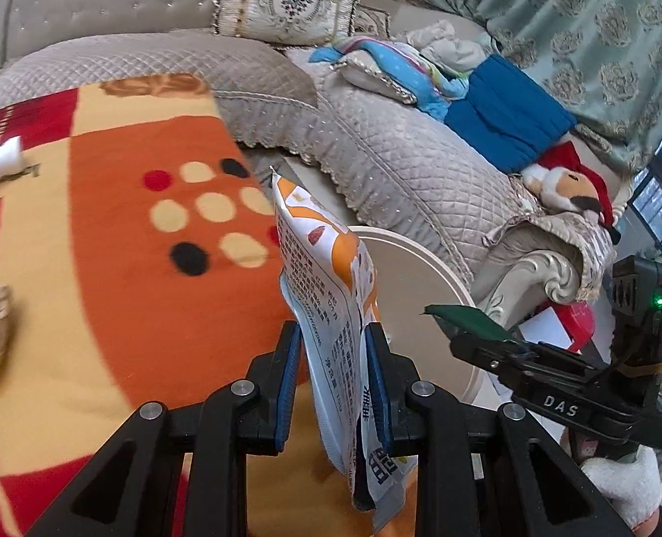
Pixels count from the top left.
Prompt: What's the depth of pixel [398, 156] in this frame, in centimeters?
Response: About 79.2 centimeters.

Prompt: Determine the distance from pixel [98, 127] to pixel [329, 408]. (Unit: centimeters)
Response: About 37.6 centimeters.

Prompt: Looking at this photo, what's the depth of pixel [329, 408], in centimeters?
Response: About 11.4 centimeters.

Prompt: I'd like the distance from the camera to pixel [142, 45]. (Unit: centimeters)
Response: About 69.5 centimeters.

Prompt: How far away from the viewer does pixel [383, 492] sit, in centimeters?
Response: About 9.0 centimeters.

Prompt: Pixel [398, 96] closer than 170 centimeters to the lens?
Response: Yep.

